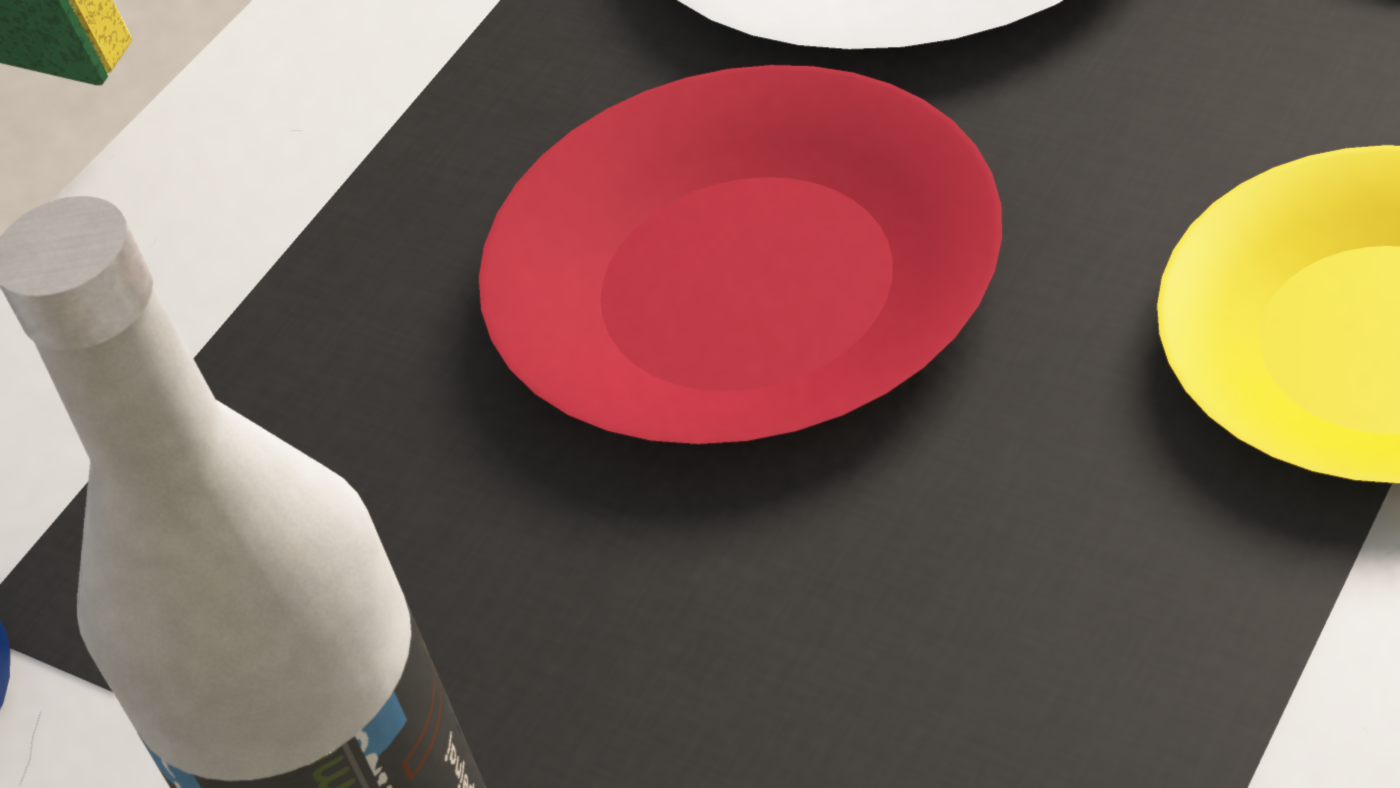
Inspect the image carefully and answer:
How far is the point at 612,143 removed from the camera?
947mm

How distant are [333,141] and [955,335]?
29.9cm

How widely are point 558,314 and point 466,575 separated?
0.113 metres

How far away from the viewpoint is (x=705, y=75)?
3.137 ft

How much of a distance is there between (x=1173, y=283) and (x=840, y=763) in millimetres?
211

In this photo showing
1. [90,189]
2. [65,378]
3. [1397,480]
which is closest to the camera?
[65,378]

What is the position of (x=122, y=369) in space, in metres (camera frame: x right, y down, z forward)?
(-0.126, -0.005, 0.538)

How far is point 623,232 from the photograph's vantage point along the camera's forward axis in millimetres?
934

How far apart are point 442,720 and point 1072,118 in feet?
1.316

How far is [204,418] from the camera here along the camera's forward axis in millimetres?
564

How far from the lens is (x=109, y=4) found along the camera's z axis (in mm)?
990

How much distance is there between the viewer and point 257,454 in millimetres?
581

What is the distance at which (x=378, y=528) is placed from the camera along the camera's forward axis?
2.829 ft

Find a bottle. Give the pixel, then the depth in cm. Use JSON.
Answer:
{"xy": [219, 549], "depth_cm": 57.3}

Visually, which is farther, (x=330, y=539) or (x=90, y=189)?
(x=90, y=189)

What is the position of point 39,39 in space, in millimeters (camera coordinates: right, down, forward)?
(-264, -142, 988)

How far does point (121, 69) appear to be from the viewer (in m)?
2.598

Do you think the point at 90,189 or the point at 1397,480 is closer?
the point at 1397,480
